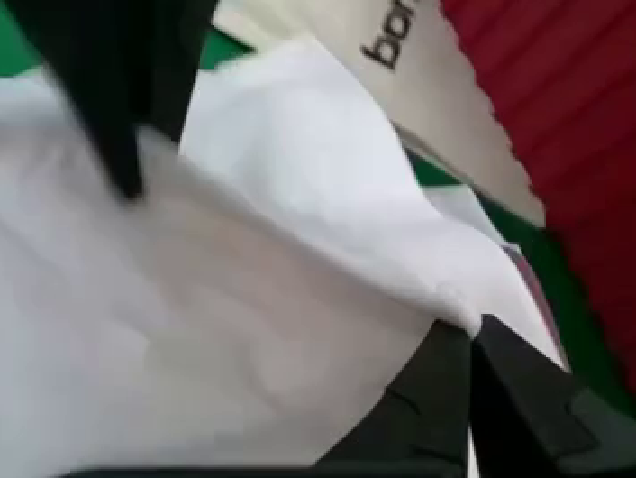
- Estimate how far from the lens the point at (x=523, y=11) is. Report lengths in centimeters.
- 38.9cm
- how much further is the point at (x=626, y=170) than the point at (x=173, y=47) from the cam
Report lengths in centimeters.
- 22.4cm
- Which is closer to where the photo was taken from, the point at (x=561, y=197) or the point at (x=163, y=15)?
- the point at (x=163, y=15)
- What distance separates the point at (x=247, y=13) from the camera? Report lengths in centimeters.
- 38.2cm
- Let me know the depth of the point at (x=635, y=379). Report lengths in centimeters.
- 38.8cm
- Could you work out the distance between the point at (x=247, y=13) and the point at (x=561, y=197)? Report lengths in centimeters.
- 24.9cm
